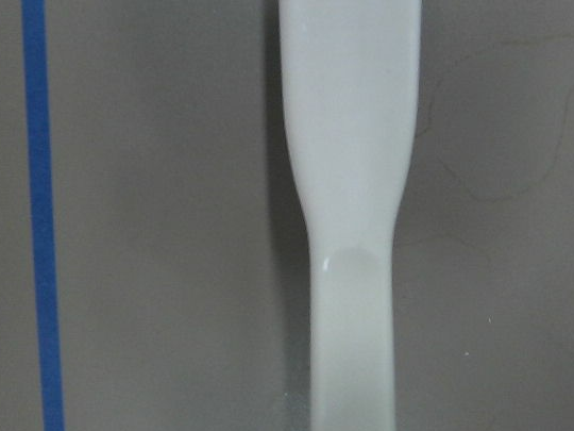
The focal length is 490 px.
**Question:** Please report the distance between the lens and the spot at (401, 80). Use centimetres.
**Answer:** 12.9 centimeters

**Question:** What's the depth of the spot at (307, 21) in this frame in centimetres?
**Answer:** 12.9 centimeters

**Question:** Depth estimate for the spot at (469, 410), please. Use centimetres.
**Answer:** 23.8 centimeters

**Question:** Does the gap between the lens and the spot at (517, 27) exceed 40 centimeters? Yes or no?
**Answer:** no

